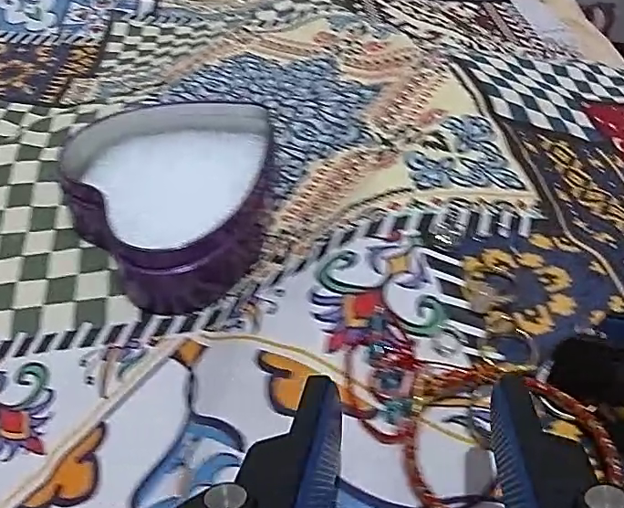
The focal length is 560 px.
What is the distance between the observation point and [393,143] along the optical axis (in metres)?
0.26

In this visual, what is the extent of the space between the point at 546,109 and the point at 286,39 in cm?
18.0

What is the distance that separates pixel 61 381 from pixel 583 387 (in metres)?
0.18

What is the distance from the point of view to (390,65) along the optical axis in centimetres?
31.3

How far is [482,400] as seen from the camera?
0.500 ft

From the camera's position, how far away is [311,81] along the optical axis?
0.31 metres

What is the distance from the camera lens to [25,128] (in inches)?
11.26

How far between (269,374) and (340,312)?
3.1cm

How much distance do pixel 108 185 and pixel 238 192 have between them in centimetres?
6.0

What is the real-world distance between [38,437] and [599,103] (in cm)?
36.7

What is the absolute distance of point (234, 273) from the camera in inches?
8.57

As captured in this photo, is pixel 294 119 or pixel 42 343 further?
pixel 294 119

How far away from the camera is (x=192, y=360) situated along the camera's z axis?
7.81 inches

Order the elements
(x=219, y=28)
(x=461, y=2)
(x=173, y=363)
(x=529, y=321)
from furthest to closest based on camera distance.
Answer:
(x=461, y=2), (x=219, y=28), (x=173, y=363), (x=529, y=321)

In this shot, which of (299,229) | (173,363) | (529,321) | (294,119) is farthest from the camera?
(294,119)

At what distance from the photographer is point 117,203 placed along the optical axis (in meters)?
0.22

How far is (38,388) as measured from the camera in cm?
18.9

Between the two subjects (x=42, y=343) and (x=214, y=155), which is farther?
(x=214, y=155)

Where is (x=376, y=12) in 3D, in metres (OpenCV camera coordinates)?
(0.046, -0.195, 0.422)

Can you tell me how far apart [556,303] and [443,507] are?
8.8cm

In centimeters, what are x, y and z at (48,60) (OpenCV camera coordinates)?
(-21.3, -14.7, 38.8)

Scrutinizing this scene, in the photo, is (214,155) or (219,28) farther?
(219,28)

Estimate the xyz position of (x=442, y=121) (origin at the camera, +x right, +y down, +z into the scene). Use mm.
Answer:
(59, -61, 250)
